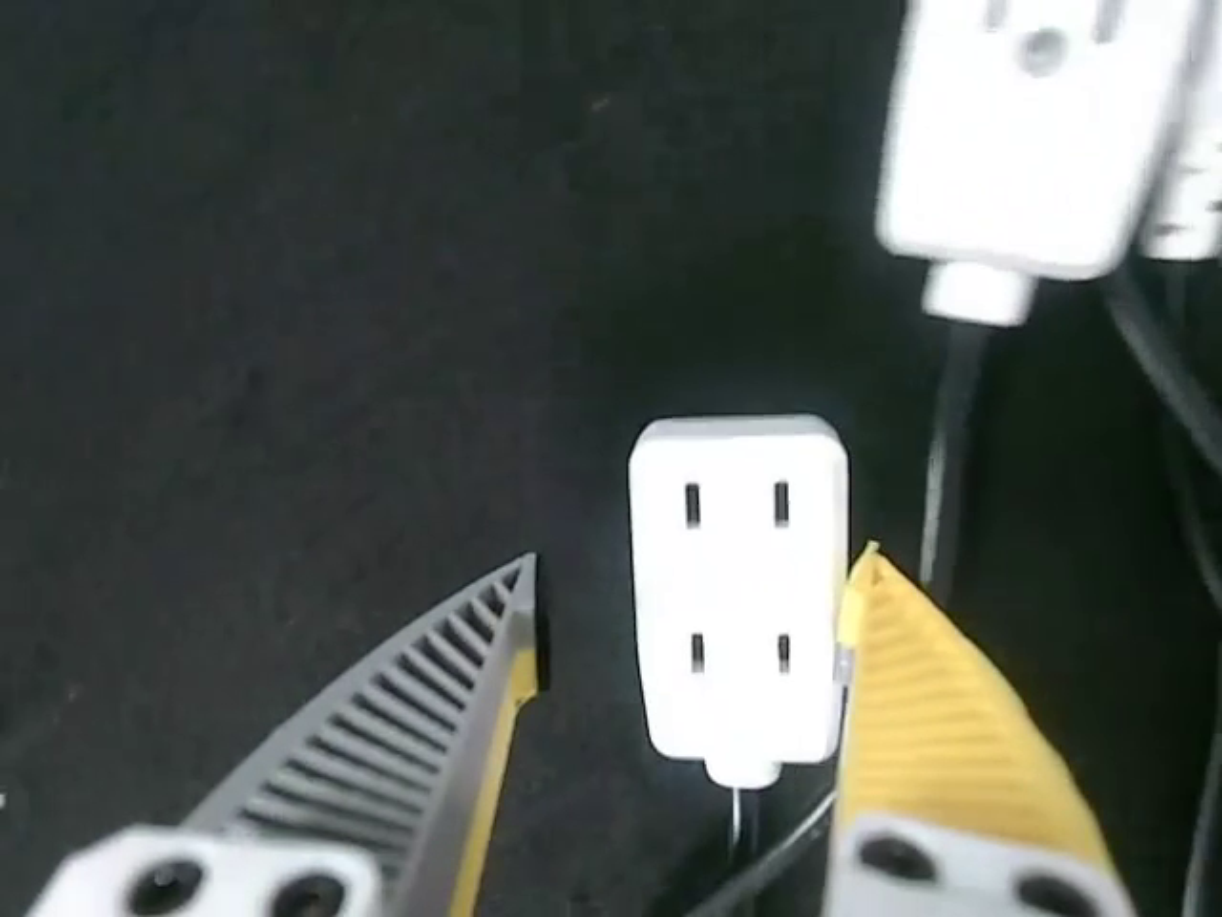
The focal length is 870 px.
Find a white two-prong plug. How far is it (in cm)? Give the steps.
Location: (739, 497)
Opposite edges: (738, 419), (738, 788)
Size in pixels = 788 - 419 = 369 px
Real size ~ 5.2 cm
Distance = focal length * real size / size in pixels = 870 * 5.2 / 369 = 12.3 cm
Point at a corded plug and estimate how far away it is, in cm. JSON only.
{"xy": [1033, 106], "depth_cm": 10.4}
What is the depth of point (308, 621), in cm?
15.4
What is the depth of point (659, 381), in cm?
13.8
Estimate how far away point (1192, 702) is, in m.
0.14
